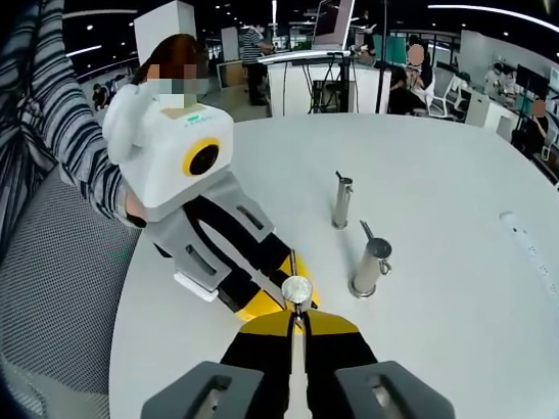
- How far away from the viewer does the surface at (297, 86) sit? [centimeters] Answer in JSON.
- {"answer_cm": 182.4}
- How far back from the lens is the surface at (301, 264)? [centimeters] Answer in JSON.
- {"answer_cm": 16.4}
- What's the length of the vector from the surface at (277, 336) to the surface at (440, 174)? [centimeters] Answer in JSON.
- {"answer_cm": 39.5}
- Could you estimate how far the surface at (440, 174) is from the camera? [centimeters] Answer in JSON.
- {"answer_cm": 31.2}
